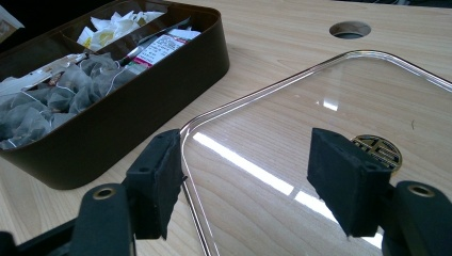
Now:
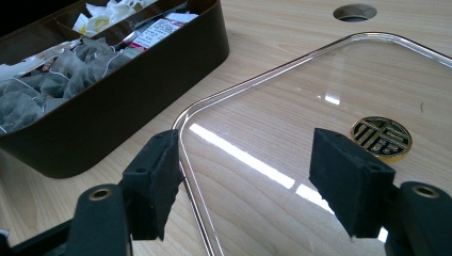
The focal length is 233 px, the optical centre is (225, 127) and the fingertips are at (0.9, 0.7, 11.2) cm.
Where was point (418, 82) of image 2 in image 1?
[409, 100]
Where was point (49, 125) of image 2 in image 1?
[57, 139]
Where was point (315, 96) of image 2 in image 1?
[312, 112]
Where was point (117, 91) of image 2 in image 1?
[123, 106]
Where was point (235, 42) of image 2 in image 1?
[235, 56]
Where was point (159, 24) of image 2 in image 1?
[162, 39]
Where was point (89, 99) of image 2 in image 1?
[95, 114]
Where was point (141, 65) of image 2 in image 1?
[146, 80]
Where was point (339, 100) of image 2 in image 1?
[335, 116]
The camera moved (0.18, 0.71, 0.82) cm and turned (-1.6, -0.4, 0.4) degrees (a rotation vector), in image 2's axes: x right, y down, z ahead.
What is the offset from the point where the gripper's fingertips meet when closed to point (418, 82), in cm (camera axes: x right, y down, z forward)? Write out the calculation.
Same point in image 1: (409, 100)
Lens distortion: small
Corrected for the turn = (409, 100) rotated by (1.6, 0.4, -0.4) degrees = (412, 92)
Parallax in y = 92 - 82 = 10 px
Pixels from centre = 92 - 127 = -35 px
Depth = (focal length × move down - pixels from centre × move ahead) / parallax = (233 × 0.71 - (-35) × 0.82) / 10 = (165.43 - (-28.7)) / 10 = 194.13 / 10 = 19.4 cm
Right of the camera ≈ 16.3 cm
Down from the camera ≈ -3.8 cm
Offset = (right, down, depth) - fingertips = (16.3, -3.8, 19.4) - (0.9, 0.7, 11.2) = (15.4, -4.5, 8.2) cm
Between the fingers? no
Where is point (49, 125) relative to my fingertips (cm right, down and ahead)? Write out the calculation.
Same point in image 1: (57, 139)
Lens distortion: small
Corrected for the turn = (57, 139) rotated by (1.6, 0.4, -0.4) degrees = (60, 134)
Parallax in x = 60 - 49 = 11 px
Pixels from centre = 60 - 225 = -165 px
Depth = (focal length × move right - pixels from centre × move ahead) / parallax = (233 × 0.18 - (-165) × 0.82) / 11 = (41.94 - (-135.3)) / 11 = 177.24 / 11 = 16.1 cm
Right of the camera ≈ -12.3 cm
Down from the camera ≈ -0.2 cm
Offset = (right, down, depth) - fingertips = (-12.3, -0.2, 16.1) - (0.9, 0.7, 11.2) = (-13.2, -0.9, 4.9) cm
Between the fingers? no
